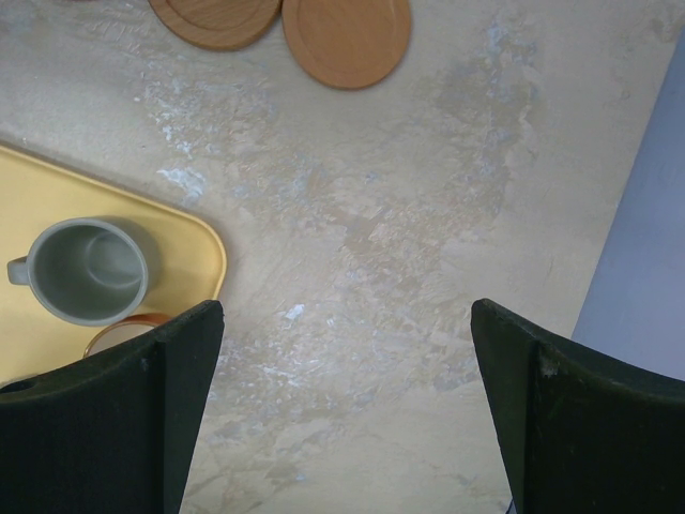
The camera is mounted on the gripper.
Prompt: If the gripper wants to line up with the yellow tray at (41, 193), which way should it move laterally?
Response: left

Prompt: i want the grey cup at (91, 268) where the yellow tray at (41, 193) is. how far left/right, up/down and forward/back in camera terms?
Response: 0.031 metres left, 0.051 metres up, 0.007 metres back

